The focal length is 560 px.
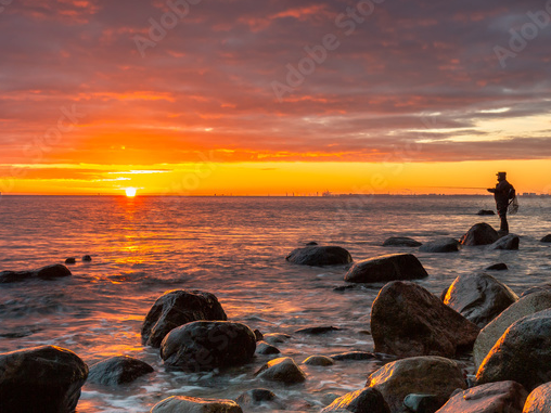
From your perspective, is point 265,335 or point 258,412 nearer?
point 258,412

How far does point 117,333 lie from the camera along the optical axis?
11.2m

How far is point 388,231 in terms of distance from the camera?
43.4m

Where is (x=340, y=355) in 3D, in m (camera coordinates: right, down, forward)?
(0.99, 2.30, 8.68)

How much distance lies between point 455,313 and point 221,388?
13.1 ft

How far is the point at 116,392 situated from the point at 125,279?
41.3ft

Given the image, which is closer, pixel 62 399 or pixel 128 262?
pixel 62 399

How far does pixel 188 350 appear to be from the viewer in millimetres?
8499

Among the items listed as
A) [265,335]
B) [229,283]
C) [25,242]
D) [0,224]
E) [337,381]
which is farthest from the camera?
[0,224]

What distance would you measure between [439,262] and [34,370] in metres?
18.4

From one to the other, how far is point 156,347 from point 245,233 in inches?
1276

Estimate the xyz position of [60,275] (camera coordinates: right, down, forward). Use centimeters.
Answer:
(-752, 245, 1937)

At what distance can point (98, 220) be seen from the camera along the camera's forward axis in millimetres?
67129

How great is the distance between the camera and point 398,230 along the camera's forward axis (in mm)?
44950

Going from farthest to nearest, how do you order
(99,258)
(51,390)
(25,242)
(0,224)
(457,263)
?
(0,224)
(25,242)
(99,258)
(457,263)
(51,390)

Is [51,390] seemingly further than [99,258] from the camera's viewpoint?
No

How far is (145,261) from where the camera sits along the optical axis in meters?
24.8

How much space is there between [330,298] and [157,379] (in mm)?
7223

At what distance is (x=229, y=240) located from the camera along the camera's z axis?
119 ft

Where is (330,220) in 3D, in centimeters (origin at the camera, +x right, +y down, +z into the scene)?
(635, 174, 6596)

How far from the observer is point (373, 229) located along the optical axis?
156 feet

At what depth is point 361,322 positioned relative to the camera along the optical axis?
37.5 feet

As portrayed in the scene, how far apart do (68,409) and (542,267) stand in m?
17.7
